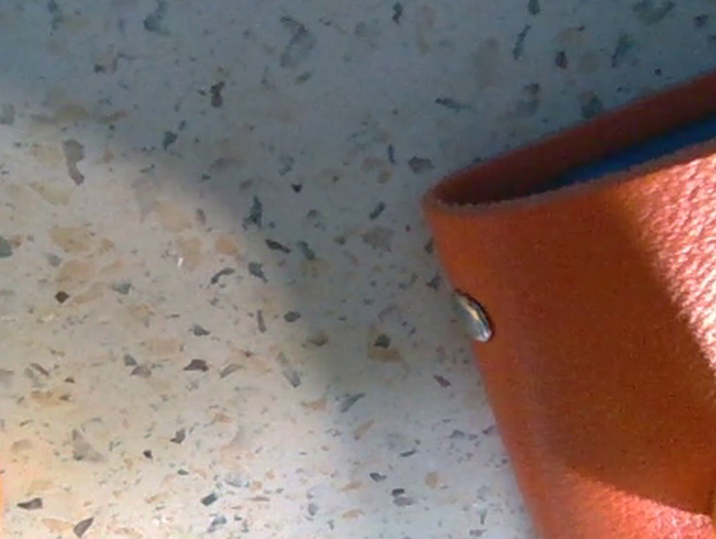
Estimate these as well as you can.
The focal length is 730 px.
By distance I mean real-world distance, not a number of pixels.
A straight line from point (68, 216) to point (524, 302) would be 5 cm long.
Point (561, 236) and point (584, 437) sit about 3 cm from each other.
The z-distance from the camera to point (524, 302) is 8 cm.
